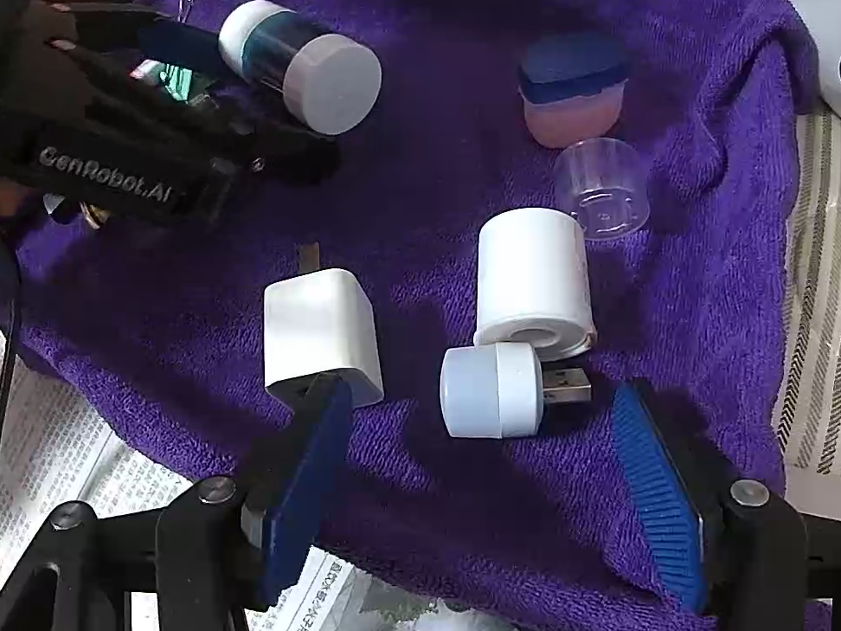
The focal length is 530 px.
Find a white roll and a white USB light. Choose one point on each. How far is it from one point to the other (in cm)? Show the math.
White roll: at (533, 281), depth ≈ 12.2 cm
White USB light: at (503, 389), depth ≈ 11.5 cm
Difference across the image ≈ 2.5 cm
Depth difference = 12.2 − 11.5 = 0.7 cm
Distance = √(difference across the image² + depth difference²) = √(2.5² + 0.7²) = 2.6 cm
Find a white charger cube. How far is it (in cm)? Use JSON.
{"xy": [321, 342], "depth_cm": 12.1}
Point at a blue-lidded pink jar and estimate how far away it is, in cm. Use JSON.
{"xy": [572, 86], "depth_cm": 15.4}
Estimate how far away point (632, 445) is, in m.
0.101
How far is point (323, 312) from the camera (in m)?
0.126
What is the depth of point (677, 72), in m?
0.178
